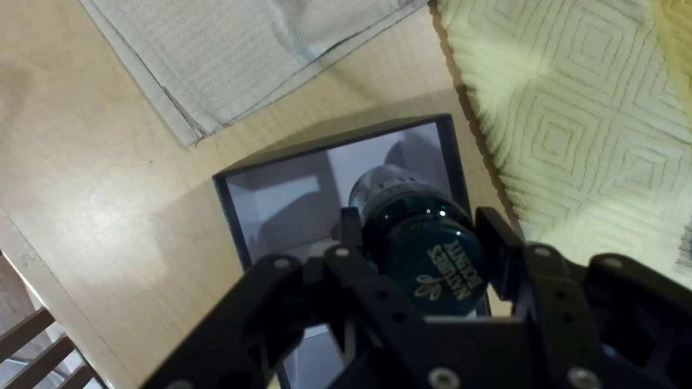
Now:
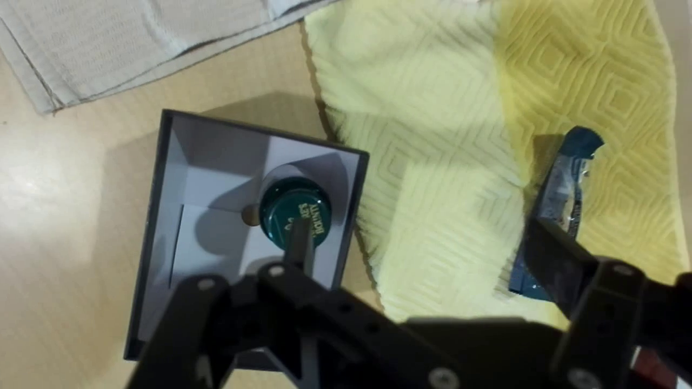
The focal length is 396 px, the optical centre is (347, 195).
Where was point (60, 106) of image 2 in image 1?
[202, 135]
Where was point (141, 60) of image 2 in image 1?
[275, 73]
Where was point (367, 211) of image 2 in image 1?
[526, 197]
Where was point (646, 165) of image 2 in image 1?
out of view
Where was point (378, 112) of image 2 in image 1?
[524, 86]
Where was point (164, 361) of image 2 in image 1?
on the gripper
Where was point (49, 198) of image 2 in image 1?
[200, 233]
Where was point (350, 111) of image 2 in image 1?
[495, 89]
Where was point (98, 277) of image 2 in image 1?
hidden
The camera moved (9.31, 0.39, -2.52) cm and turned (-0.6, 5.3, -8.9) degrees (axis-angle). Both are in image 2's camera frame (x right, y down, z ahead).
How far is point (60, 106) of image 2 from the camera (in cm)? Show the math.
Match in image 1: (202, 135)
Lens distortion: small
Without the rotation = (202, 135) rotated by (0.6, -5.3, 8.9) degrees = (171, 103)
Shift in x = 171 - 60 = 111 px
Pixels from centre = 171 - 347 = -176 px
Depth = (focal length * move right - pixels from centre * move ahead) / shift = (396 * 9.31 - (-176) * (-2.52)) / 111 = (3686.76 - 443.52) / 111 = 3243.24 / 111 = 29.2 cm
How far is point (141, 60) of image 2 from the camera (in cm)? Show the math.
Match in image 1: (275, 73)
Lens distortion: small
Without the rotation = (275, 73) rotated by (0.6, -5.3, 8.9) degrees = (257, 53)
Shift in x = 257 - 141 = 116 px
Pixels from centre = 257 - 347 = -90 px
Depth = (focal length * move right - pixels from centre * move ahead) / shift = (396 * 9.31 - (-90) * (-2.52)) / 116 = (3686.76 - 226.8) / 116 = 3459.96 / 116 = 29.8 cm
